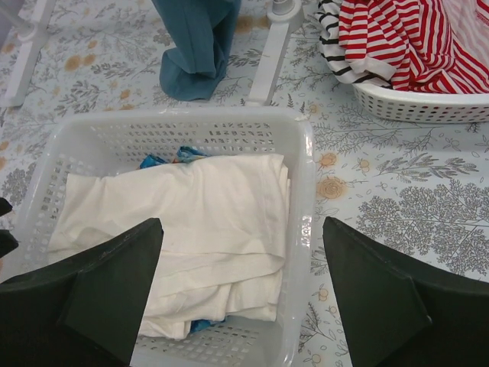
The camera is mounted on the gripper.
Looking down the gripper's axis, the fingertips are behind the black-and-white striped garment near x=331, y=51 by 23.6 cm.
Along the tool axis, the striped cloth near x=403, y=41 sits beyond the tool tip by 22.8 cm.
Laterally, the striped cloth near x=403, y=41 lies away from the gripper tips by 16.2 cm to the right.
